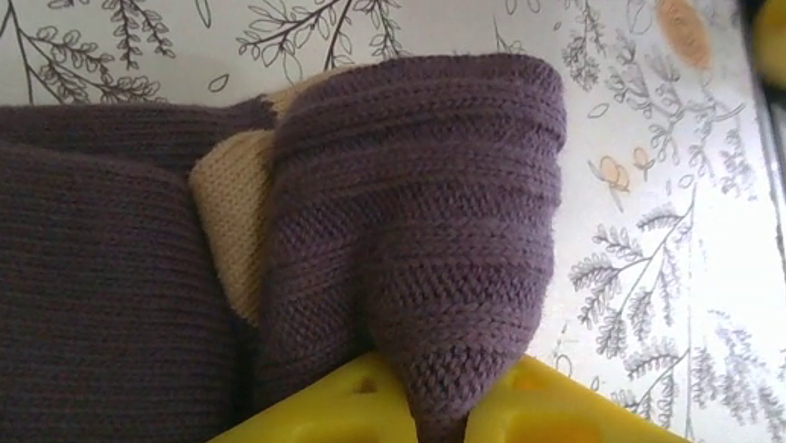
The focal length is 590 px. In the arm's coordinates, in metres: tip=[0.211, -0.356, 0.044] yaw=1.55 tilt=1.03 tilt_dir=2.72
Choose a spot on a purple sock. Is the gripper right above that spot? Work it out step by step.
Purple sock: pixel (424, 218)
Where the gripper would land: (440, 388)
Offset right in the picture: about -0.015 m
Offset up in the picture: about 0.019 m
Picture right, in the arm's axes = (cos(yaw), sin(yaw)) = (cos(1.55), sin(1.55)) = (0.021, 1.000)
Picture up, in the arm's axes = (-sin(yaw), cos(yaw)) = (-1.000, 0.021)
Move = offset right * picture right + offset up * picture up = -0.015 * (0.021, 1.000) + 0.019 * (-1.000, 0.021) = (-0.019, -0.015) m
Target = tip + move = (0.211, -0.356) + (-0.019, -0.015) = (0.192, -0.371) m
Length of the move = sqrt((-0.019)^2 + (-0.015)^2) = 0.024 m
Lined up (within 0.02 m)? 0.024 >= 0.02, so no
